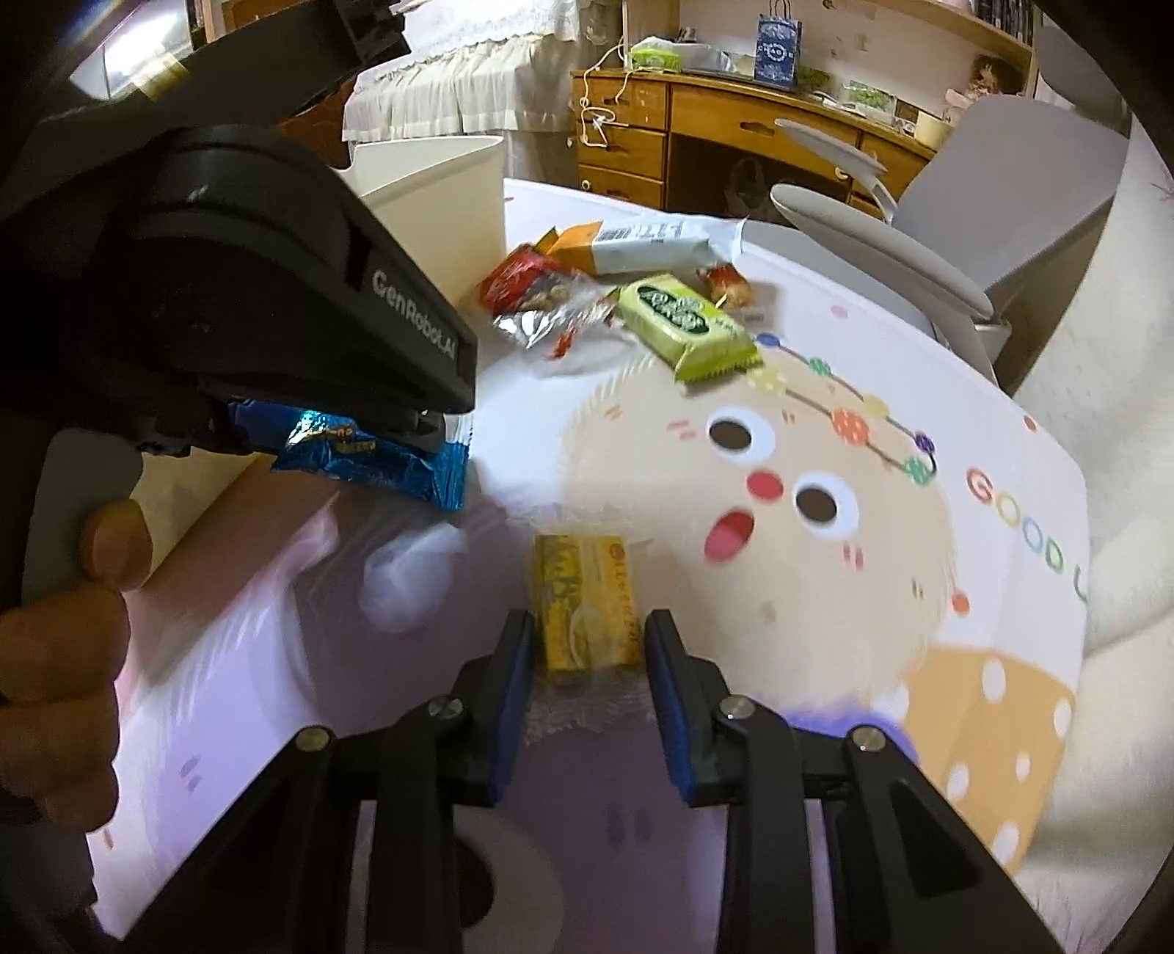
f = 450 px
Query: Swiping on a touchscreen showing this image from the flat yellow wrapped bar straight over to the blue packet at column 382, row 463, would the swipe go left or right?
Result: left
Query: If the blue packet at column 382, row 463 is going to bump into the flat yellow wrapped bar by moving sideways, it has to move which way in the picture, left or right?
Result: right
